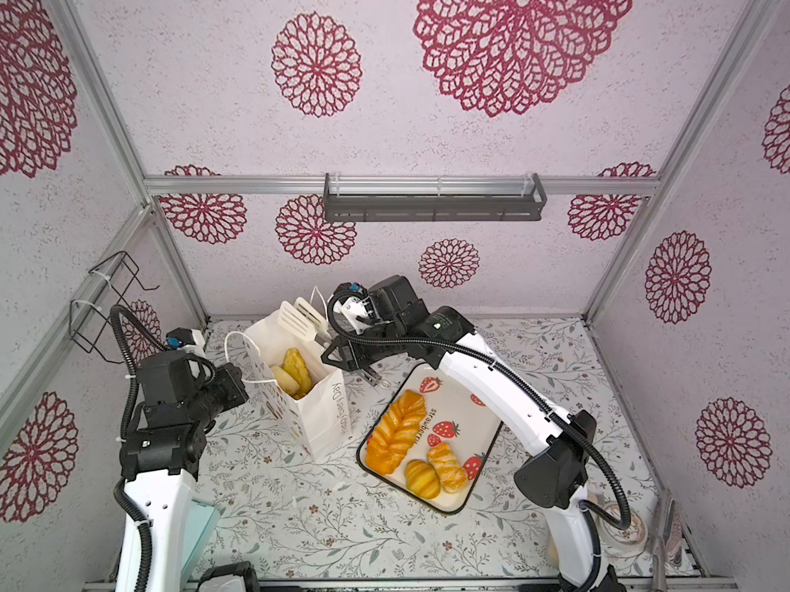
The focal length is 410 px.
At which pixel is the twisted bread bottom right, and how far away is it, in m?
(452, 477), 0.881 m
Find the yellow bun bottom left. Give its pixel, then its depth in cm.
(422, 479), 87.4 cm
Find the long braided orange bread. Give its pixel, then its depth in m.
(392, 438), 0.955 m
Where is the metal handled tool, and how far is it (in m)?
(666, 505), 0.863 m
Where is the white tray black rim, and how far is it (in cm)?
(424, 438), 98.8 cm
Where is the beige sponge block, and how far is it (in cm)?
(553, 559), 78.1 cm
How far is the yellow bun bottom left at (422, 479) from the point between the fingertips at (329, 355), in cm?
33.7
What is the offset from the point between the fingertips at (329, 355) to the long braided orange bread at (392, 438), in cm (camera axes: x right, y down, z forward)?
12.6, 19.2, 17.8
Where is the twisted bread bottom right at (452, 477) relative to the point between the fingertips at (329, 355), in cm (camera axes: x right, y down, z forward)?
25.3, 26.0, 10.4
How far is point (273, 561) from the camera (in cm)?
81.3
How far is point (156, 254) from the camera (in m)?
1.050
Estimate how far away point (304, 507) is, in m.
0.883
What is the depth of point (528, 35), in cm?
74.5
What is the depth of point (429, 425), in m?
1.008
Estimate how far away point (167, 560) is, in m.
0.419
